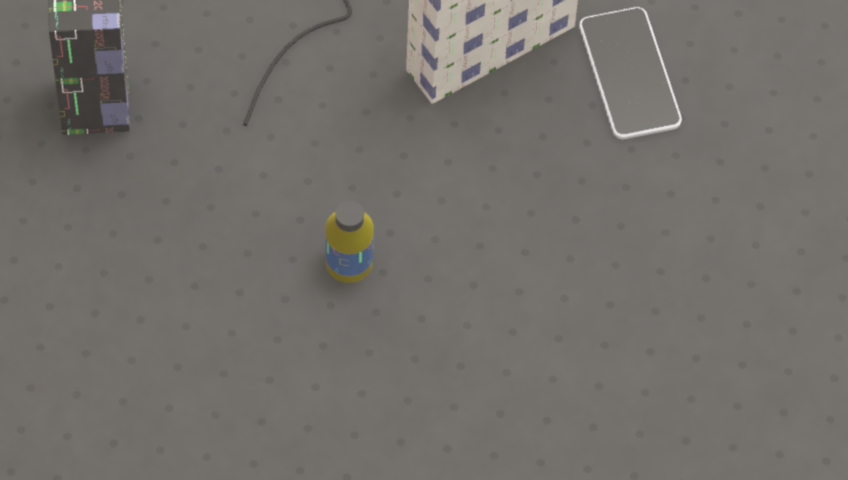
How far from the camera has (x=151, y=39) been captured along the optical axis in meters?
3.660

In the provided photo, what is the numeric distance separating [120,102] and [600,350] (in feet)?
1.894

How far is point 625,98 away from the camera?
11.908 feet

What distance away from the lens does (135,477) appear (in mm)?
3400

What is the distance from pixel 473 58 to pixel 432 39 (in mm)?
90

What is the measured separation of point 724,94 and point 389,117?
0.370 m

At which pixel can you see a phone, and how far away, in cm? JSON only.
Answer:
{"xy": [630, 73], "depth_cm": 364.5}

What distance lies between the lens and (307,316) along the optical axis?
349.6 cm

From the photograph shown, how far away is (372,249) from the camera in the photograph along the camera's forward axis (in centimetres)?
349.3

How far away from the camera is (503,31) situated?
11.782 feet

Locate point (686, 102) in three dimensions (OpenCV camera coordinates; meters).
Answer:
(0.288, -0.151, 3.639)

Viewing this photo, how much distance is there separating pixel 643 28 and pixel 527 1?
0.171m

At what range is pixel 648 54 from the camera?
144.02 inches

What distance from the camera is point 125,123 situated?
3585mm

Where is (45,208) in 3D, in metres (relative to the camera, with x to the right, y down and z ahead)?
(-0.405, -0.034, 3.552)
